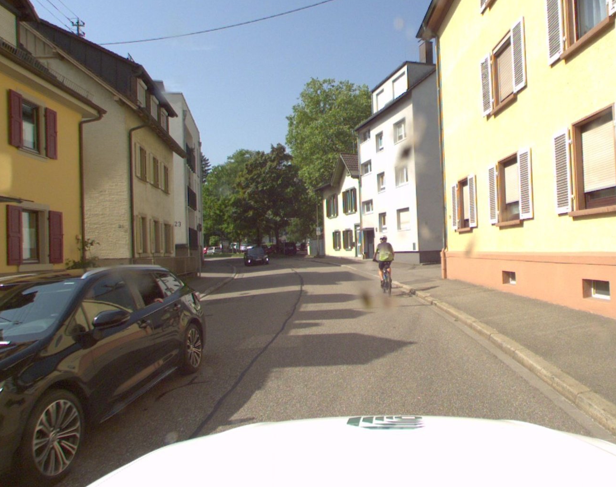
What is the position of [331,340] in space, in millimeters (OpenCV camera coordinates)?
(438, 1517, 7309)

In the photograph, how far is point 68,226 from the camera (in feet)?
46.6

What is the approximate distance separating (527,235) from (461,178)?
5031mm

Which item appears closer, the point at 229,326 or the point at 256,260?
the point at 229,326

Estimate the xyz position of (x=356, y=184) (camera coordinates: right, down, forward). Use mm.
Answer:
(4166, -4707, 36985)

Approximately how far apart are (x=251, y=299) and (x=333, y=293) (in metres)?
2.50

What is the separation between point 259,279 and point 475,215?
1347 cm

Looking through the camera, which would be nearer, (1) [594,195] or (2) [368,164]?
(1) [594,195]

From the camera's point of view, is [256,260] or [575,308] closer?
[575,308]

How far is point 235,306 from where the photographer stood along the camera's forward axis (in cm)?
1321

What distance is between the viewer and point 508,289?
1050cm

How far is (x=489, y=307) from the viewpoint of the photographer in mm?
8953

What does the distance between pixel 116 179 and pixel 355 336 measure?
13.3m

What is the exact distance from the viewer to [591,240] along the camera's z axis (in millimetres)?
7184

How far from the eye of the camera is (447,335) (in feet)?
24.0

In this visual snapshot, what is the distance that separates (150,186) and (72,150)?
671 cm

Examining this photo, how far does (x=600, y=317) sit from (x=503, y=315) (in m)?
1.69

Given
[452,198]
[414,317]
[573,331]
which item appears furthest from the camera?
[452,198]

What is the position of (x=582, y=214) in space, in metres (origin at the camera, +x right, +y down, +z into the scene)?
(4.70, -0.49, 7.23)

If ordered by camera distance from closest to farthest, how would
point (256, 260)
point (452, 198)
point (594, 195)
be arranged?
1. point (594, 195)
2. point (452, 198)
3. point (256, 260)

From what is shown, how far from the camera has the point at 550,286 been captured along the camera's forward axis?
849cm

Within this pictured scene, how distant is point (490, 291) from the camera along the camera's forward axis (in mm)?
11094

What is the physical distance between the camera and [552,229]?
8.45 meters
